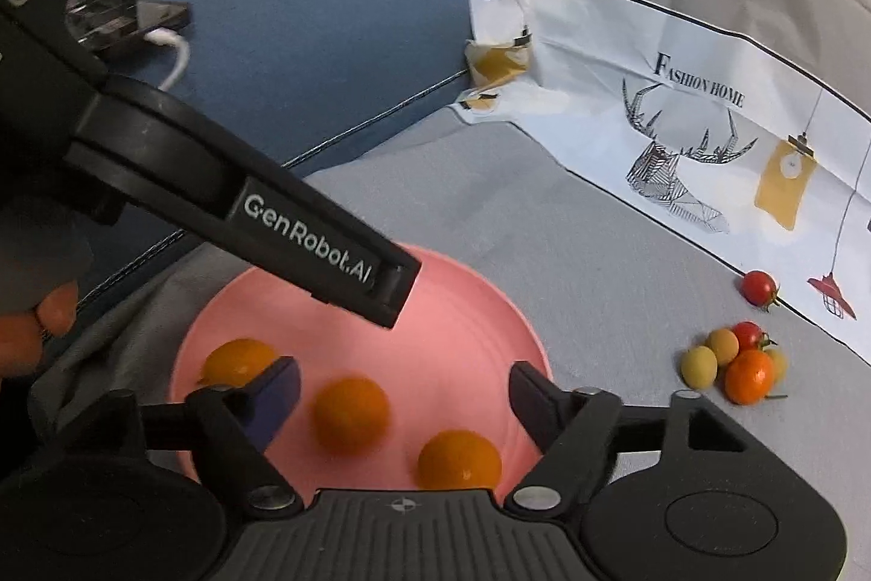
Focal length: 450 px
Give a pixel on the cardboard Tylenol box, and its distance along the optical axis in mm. No cardboard Tylenol box in view, so I can't say.
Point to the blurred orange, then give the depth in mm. (x=350, y=414), 213 mm
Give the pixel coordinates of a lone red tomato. (x=759, y=287)
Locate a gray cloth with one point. (x=590, y=249)
